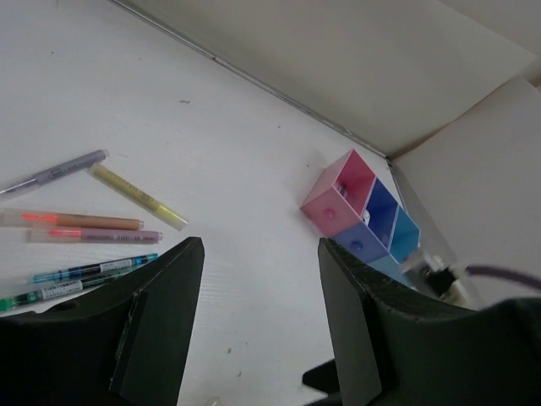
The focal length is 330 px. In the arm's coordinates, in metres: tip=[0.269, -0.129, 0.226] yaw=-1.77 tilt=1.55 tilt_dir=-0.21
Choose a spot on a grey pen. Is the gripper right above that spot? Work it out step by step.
Grey pen: pixel (38, 179)
Where the gripper would land: (106, 347)
Gap right in the picture ≈ -0.104 m
Gap up in the picture ≈ 0.129 m
Picture right, in the arm's axes = (cos(yaw), sin(yaw)) = (cos(-1.77), sin(-1.77)) = (-0.198, -0.980)
Picture up, in the arm's axes = (-sin(yaw), cos(yaw)) = (0.980, -0.198)
Move = gap right · picture right + gap up · picture up = -0.104 · (-0.198, -0.980) + 0.129 · (0.980, -0.198) = (0.147, 0.076) m
Target = tip + move = (0.269, -0.129) + (0.147, 0.076) = (0.416, -0.053) m
Distance to move = √(0.147² + 0.076²) = 0.165 m
Lined up (within 0.02 m)? 0.165 ≥ 0.02, so no
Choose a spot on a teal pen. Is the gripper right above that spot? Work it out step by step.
Teal pen: pixel (66, 288)
Where the gripper would land: (106, 347)
Gap right in the picture ≈ -0.048 m
Gap up in the picture ≈ 0.038 m
Picture right, in the arm's axes = (cos(yaw), sin(yaw)) = (cos(-1.77), sin(-1.77)) = (-0.198, -0.980)
Picture up, in the arm's axes = (-sin(yaw), cos(yaw)) = (0.980, -0.198)
Move = gap right · picture right + gap up · picture up = -0.048 · (-0.198, -0.980) + 0.038 · (0.980, -0.198) = (0.047, 0.040) m
Target = tip + move = (0.269, -0.129) + (0.047, 0.040) = (0.316, -0.089) m
Distance to move = √(0.047² + 0.040²) = 0.062 m
Lined up (within 0.02 m)? 0.062 ≥ 0.02, so no
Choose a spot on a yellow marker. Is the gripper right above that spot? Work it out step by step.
Yellow marker: pixel (161, 211)
Where the gripper would land: (106, 347)
Gap right in the picture ≈ 0.014 m
Gap up in the picture ≈ 0.150 m
Picture right, in the arm's axes = (cos(yaw), sin(yaw)) = (cos(-1.77), sin(-1.77)) = (-0.198, -0.980)
Picture up, in the arm's axes = (-sin(yaw), cos(yaw)) = (0.980, -0.198)
Move = gap right · picture right + gap up · picture up = 0.014 · (-0.198, -0.980) + 0.150 · (0.980, -0.198) = (0.144, -0.043) m
Target = tip + move = (0.269, -0.129) + (0.144, -0.043) = (0.413, -0.172) m
Distance to move = √(0.144² + (-0.043)²) = 0.150 m
Lined up (within 0.02 m)? 0.150 ≥ 0.02, so no
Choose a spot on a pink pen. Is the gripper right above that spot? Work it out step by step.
Pink pen: pixel (59, 234)
Where the gripper would land: (106, 347)
Gap right in the picture ≈ -0.069 m
Gap up in the picture ≈ 0.084 m
Picture right, in the arm's axes = (cos(yaw), sin(yaw)) = (cos(-1.77), sin(-1.77)) = (-0.198, -0.980)
Picture up, in the arm's axes = (-sin(yaw), cos(yaw)) = (0.980, -0.198)
Move = gap right · picture right + gap up · picture up = -0.069 · (-0.198, -0.980) + 0.084 · (0.980, -0.198) = (0.096, 0.051) m
Target = tip + move = (0.269, -0.129) + (0.096, 0.051) = (0.365, -0.078) m
Distance to move = √(0.096² + 0.051²) = 0.109 m
Lined up (within 0.02 m)? 0.109 ≥ 0.02, so no
